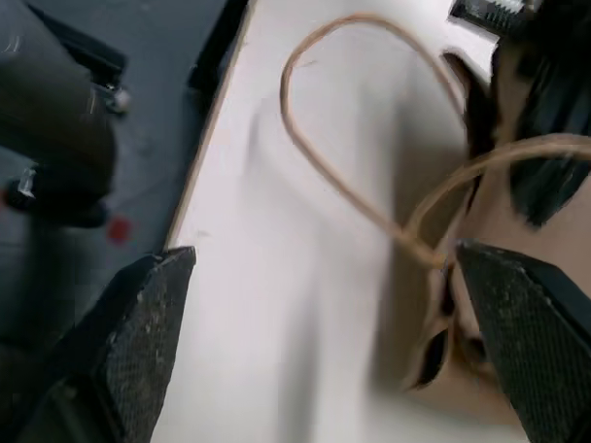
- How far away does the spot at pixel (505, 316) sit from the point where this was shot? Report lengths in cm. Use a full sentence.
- The spot at pixel (505, 316) sits 8.1 cm from the camera.
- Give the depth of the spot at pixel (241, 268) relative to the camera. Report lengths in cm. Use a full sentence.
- The spot at pixel (241, 268) has a depth from the camera of 16.6 cm.
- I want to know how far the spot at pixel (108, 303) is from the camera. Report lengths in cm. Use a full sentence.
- The distance between the lens and the spot at pixel (108, 303) is 6.7 cm.
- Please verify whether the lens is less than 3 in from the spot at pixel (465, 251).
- No.
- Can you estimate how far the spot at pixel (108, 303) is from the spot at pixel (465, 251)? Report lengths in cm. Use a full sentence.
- The actual distance between the spot at pixel (465, 251) and the spot at pixel (108, 303) is close to 8.5 cm.
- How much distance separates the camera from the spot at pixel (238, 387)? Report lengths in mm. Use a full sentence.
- Along the camera's viewing axis, the spot at pixel (238, 387) is 151 mm out.
